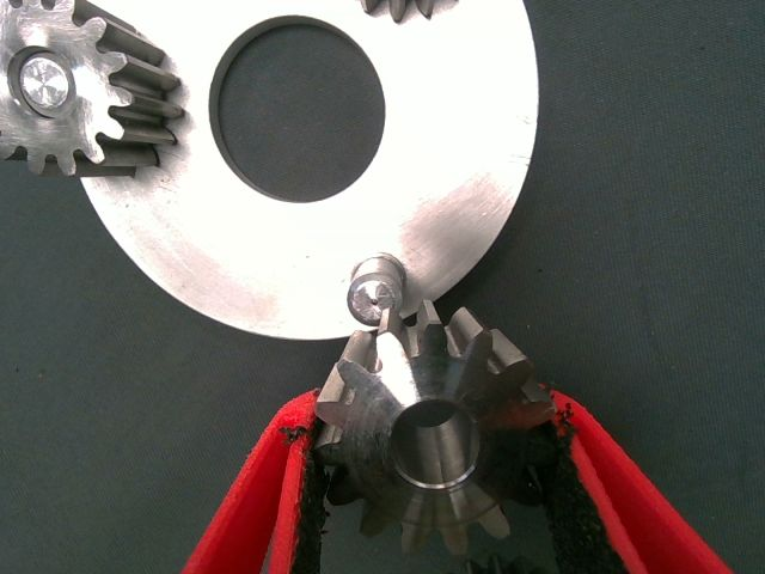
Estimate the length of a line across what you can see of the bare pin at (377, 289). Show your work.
Physical size ≈ 1.3 cm
Edge pixels: (350, 284), (402, 295)
Apparent size = √((402 - 350)² + (295 - 284)²) = 53 px
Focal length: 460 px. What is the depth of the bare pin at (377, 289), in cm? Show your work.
Distance = focal length · physical size / apparent size = 460 · 1.3 / 53 = 11.3 cm
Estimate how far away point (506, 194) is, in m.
0.136
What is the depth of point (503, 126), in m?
0.131
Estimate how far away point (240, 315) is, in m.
0.146
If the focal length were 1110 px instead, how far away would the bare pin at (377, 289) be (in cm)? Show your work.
Distance = focal length · physical size / apparent size = 1110 · 1.3 / 53 = 27.2 cm
